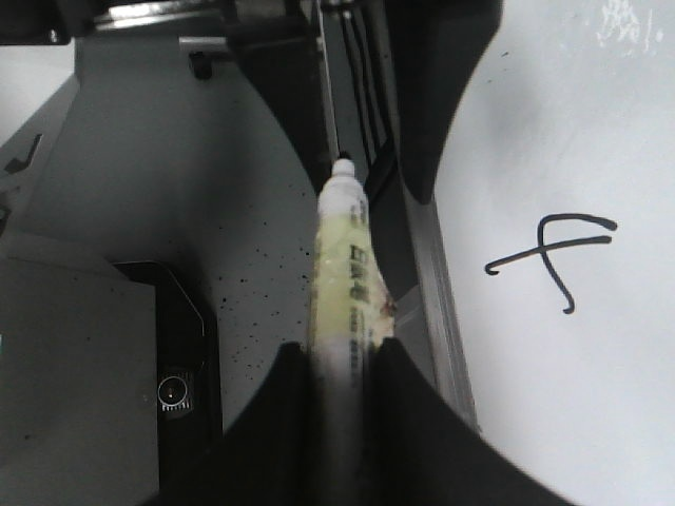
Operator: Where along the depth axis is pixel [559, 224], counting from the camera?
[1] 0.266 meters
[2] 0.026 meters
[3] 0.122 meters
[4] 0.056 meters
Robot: [1]
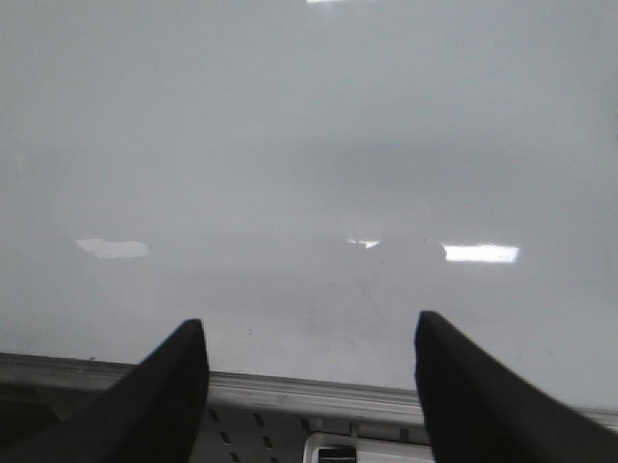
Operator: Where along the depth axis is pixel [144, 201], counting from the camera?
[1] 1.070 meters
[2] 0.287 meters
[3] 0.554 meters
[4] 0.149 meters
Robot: [2]
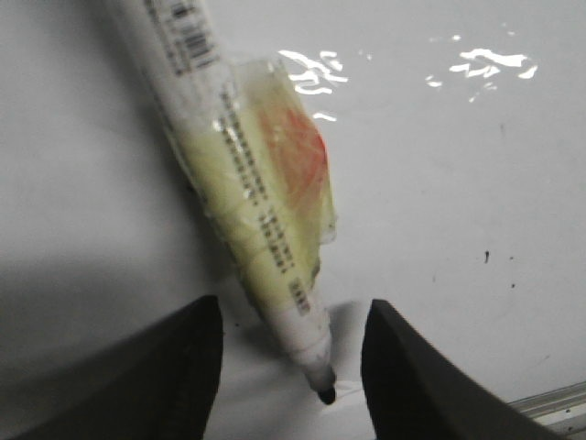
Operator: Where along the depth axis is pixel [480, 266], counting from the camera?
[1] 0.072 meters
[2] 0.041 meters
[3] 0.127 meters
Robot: [3]
